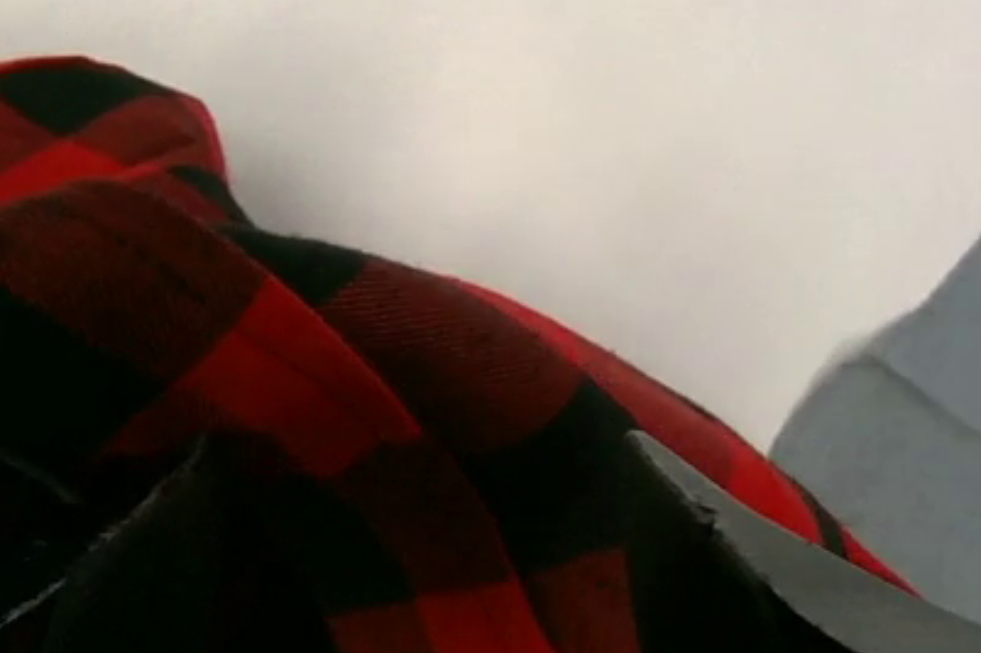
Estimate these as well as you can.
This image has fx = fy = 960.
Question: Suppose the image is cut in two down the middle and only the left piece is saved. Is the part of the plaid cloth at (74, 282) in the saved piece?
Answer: yes

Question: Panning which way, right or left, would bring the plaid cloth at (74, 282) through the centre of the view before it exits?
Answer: left

